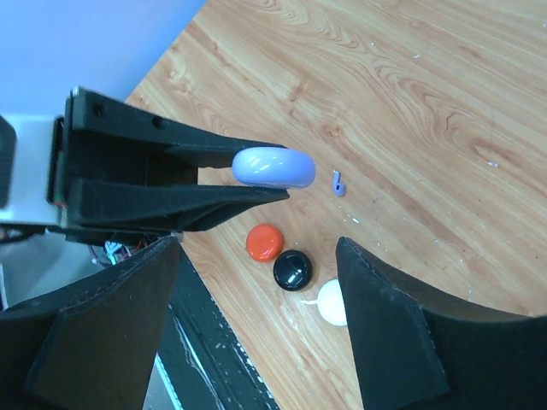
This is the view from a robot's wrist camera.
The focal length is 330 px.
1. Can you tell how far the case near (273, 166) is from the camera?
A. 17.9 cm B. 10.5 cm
A. 17.9 cm
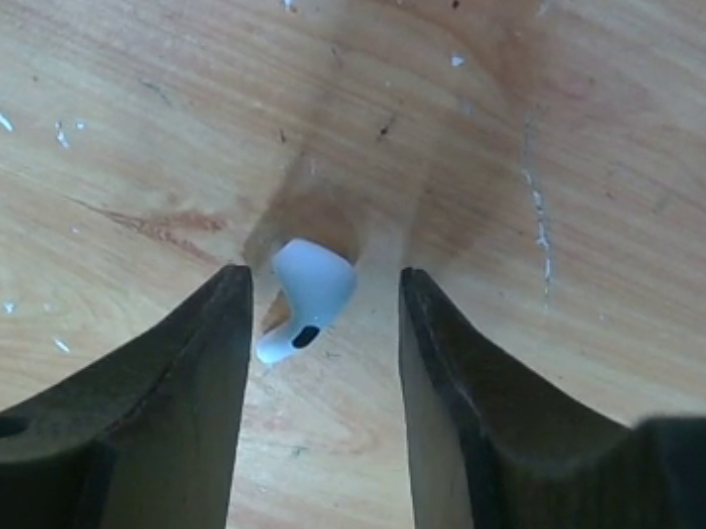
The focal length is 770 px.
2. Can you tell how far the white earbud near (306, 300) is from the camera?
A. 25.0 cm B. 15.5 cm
B. 15.5 cm
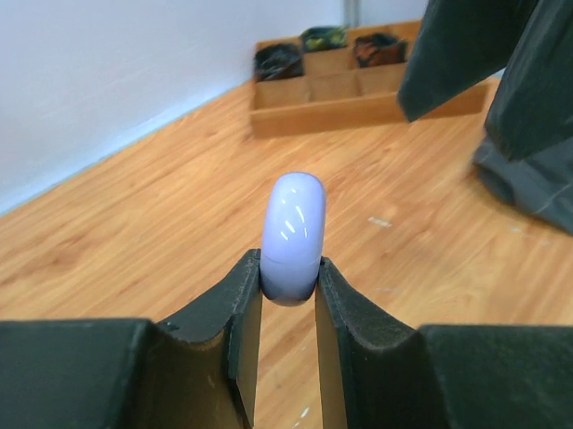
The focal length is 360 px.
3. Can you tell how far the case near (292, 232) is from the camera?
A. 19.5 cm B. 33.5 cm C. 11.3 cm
C. 11.3 cm
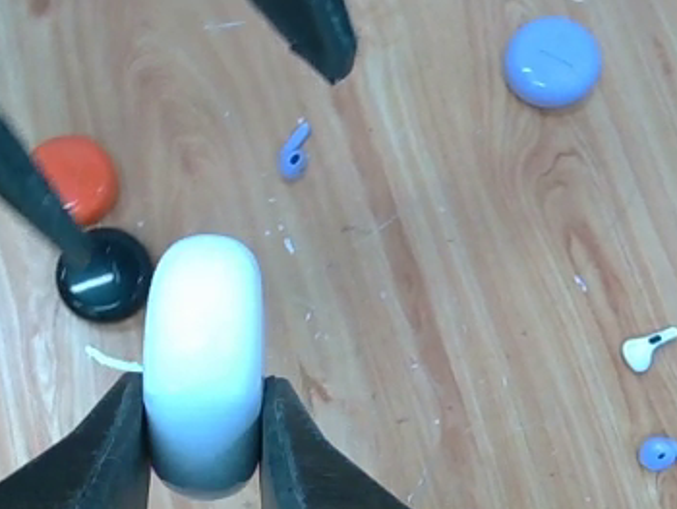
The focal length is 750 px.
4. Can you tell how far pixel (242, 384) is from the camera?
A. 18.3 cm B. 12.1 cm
B. 12.1 cm
